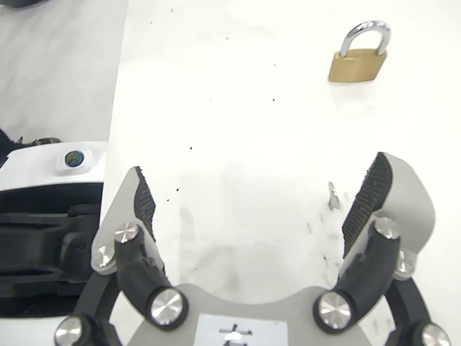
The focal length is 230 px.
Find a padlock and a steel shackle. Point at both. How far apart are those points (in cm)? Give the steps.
Padlock: at (352, 66), depth ~ 20.7 cm
Steel shackle: at (367, 26), depth ~ 17.1 cm
Difference across the image ~ 1.9 cm
Depth difference = 20.7 - 17.1 = 3.6 cm
Total distance = sqrt(difference across the image**2 + depth difference**2) = sqrt(1.9**2 + 3.6**2) = 4.1 cm
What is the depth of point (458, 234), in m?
0.155
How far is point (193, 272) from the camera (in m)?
0.176
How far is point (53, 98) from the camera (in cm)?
106.8
